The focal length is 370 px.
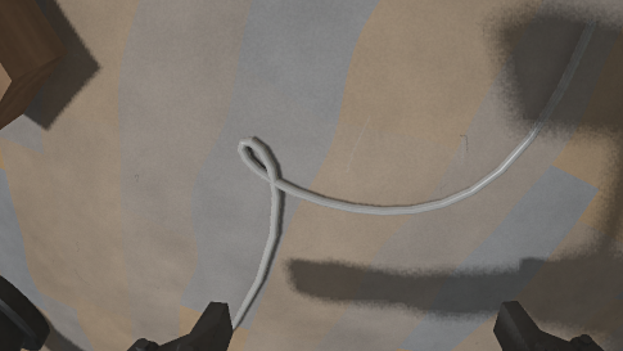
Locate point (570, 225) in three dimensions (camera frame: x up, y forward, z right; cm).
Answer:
(-2.2, 13.5, 11.7)

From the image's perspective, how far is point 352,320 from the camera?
7.08 inches

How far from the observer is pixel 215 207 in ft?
0.483

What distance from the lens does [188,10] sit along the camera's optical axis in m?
0.106

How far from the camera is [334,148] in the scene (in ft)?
0.419

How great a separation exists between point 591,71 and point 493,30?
4.2cm

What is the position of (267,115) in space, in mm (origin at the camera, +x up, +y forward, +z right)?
(20, 123, -15)

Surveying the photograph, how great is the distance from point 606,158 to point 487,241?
0.064m

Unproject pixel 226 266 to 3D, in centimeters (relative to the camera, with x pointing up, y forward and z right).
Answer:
(-4.2, 16.6, -4.0)

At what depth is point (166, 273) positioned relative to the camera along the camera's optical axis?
0.174 m

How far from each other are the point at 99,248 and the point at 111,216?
2.9 centimetres

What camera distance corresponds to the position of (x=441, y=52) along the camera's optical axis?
105 mm

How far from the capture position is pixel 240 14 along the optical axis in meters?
0.106

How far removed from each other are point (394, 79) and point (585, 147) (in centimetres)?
8.2

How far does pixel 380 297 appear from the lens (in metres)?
0.168

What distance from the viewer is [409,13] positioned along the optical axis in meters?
0.100

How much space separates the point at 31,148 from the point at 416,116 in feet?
0.564
